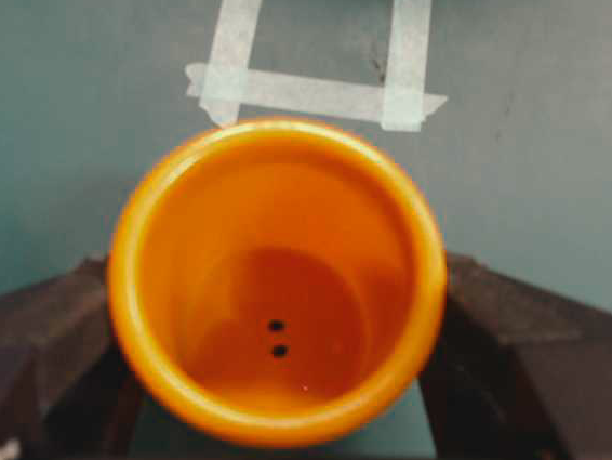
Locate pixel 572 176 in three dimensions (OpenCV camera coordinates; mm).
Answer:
(73, -14, 191)

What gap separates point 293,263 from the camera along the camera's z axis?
0.527 feet

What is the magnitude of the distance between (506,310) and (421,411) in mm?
68

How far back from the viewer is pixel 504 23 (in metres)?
0.212

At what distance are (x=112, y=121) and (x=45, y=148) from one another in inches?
0.76

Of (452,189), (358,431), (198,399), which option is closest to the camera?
(198,399)

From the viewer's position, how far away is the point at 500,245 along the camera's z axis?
18.1 centimetres

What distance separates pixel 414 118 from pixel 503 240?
1.66 inches

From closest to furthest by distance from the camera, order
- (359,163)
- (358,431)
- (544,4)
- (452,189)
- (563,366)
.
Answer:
1. (563,366)
2. (359,163)
3. (358,431)
4. (452,189)
5. (544,4)

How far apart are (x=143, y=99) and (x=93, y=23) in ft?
0.103

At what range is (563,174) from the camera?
0.191m

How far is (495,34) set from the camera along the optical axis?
210 mm

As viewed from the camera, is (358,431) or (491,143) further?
(491,143)

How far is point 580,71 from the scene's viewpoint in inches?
8.10

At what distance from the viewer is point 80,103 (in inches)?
7.47

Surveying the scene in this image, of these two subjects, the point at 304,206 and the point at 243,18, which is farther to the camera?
the point at 243,18

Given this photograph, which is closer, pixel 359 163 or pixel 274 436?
pixel 274 436

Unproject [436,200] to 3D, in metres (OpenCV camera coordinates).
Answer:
(0.035, -0.008, 0.185)

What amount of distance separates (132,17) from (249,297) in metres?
0.097

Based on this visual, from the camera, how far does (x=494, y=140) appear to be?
0.194 meters

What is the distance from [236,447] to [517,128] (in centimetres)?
11.6

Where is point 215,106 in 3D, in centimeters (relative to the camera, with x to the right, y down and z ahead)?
(-2.5, -3.5, 19.2)

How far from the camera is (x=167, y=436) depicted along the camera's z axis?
0.159m
